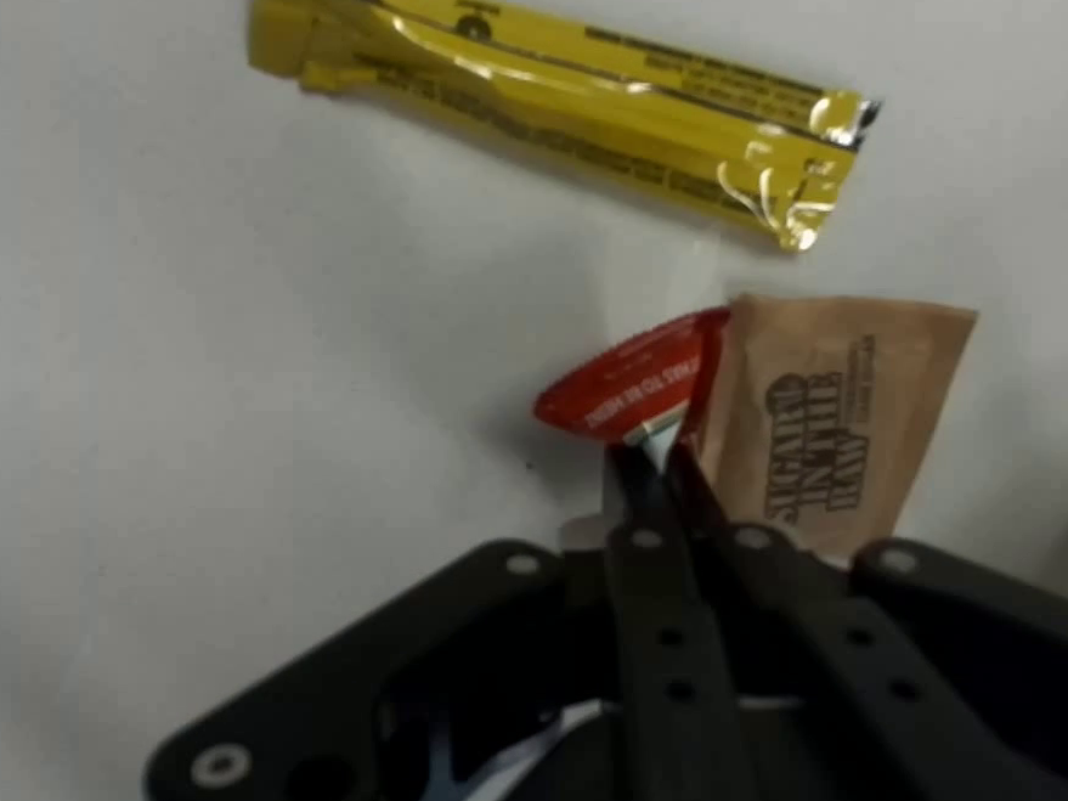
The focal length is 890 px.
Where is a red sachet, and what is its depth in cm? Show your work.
Pixel: (627, 385)
Edge pixels: (619, 342), (664, 416)
Size in pixels = √((664 − 619)² + (416 − 342)²) = 87 px
True size ≈ 1.5 cm
Depth = focal length × true size ÷ size in pixels = 890 × 1.5 ÷ 87 = 15.3 cm
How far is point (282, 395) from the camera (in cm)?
17.5
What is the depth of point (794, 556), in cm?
12.4
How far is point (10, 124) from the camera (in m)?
0.150
